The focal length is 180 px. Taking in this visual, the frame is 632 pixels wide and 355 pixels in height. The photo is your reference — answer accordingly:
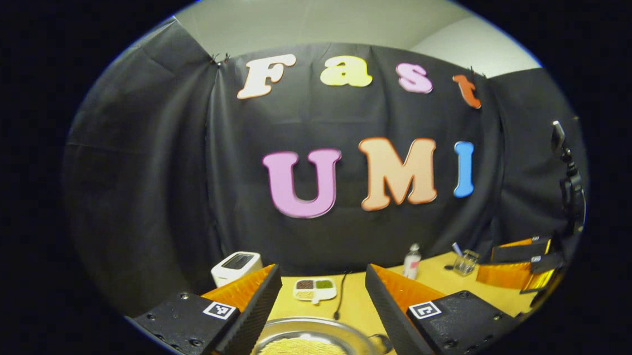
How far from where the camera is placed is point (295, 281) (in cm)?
62.8

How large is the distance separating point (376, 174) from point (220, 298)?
0.677 m

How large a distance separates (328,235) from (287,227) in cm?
17.3

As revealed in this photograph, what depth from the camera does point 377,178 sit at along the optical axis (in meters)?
0.672

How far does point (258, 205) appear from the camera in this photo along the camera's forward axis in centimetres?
71.6

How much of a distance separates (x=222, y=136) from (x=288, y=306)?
82.0 centimetres

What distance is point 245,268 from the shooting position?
0.499 meters

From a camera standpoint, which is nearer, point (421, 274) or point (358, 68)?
point (421, 274)

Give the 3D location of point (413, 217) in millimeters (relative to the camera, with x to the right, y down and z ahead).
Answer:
(413, 188, 662)

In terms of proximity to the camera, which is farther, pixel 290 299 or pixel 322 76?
pixel 322 76

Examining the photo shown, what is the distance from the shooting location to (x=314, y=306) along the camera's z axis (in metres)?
0.456

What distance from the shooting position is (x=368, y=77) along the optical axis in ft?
2.158

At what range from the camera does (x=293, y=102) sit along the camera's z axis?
2.262 feet

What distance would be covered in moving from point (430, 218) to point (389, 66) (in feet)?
2.803

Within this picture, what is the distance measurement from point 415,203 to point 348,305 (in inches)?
20.85

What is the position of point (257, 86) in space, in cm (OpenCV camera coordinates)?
(-26.6, -47.4, 68.8)

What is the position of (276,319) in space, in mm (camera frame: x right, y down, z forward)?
(-130, 490, 371)

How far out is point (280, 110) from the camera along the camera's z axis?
69.4cm

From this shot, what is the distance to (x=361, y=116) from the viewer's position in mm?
670

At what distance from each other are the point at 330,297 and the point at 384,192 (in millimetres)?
502

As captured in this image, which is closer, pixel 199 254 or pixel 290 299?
pixel 290 299
